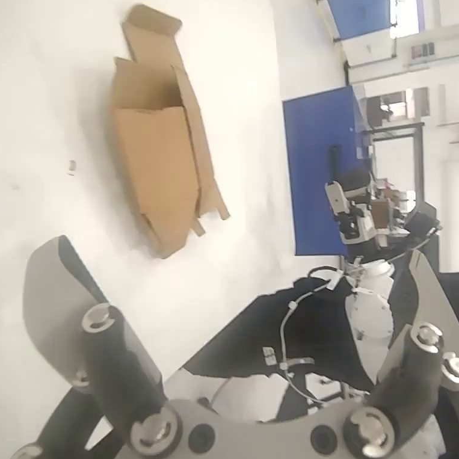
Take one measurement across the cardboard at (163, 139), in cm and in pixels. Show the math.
True size ≈ 21.3 cm
Endpoints: (131, 10), (187, 235)
Apparent size = √((187 − 131)² + (235 − 10)²) = 232 px
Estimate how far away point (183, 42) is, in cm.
33.4
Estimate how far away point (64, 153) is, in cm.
20.3
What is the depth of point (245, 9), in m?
0.486
